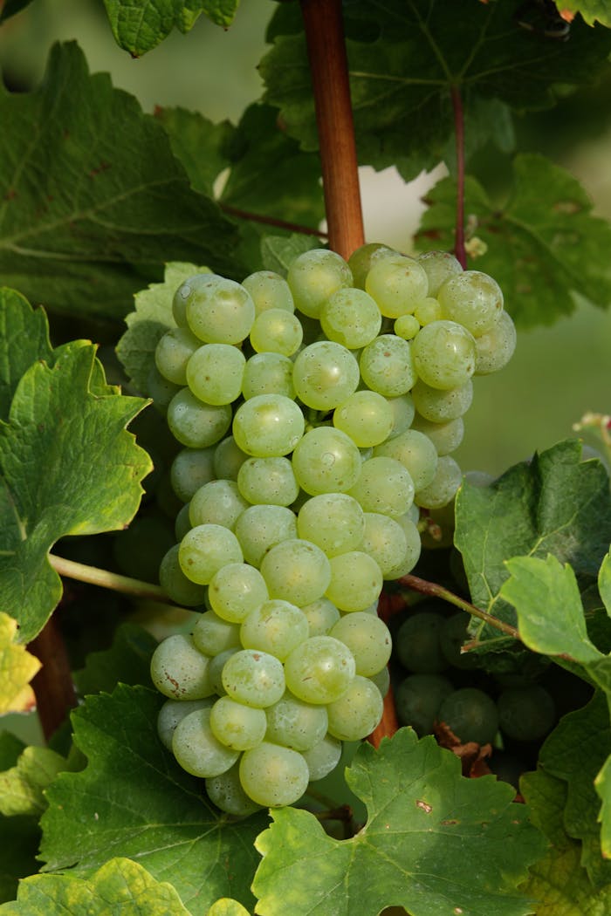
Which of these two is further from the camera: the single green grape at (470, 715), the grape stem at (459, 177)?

the grape stem

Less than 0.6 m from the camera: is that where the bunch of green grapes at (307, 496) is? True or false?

true

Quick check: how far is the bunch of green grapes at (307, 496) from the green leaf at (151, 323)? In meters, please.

0.071 m

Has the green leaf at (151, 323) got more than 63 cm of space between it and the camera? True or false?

false

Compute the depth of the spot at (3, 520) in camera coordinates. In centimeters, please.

37.9 cm

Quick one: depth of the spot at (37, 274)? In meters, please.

0.474 m

